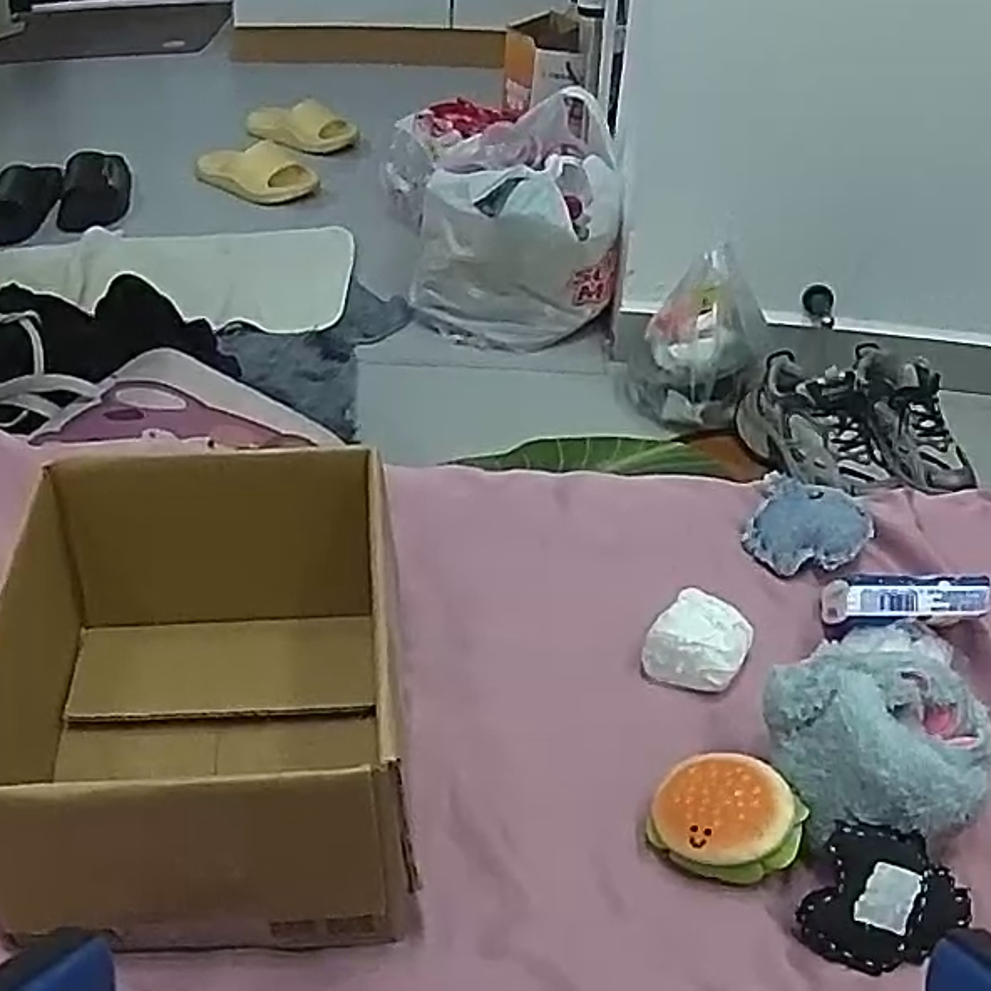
Q1. the plush hamburger at 727,822 broader than 120 mm
(Y/N)
A1. N

Q2. Along the viewing direction, how far away is the grey fluffy toy at 876,723? (Unit: millimetres)
A2. 462 mm

Q3. depth from camera for the cardboard box at 133,708
(Unit: millimetres)
A3. 526 mm

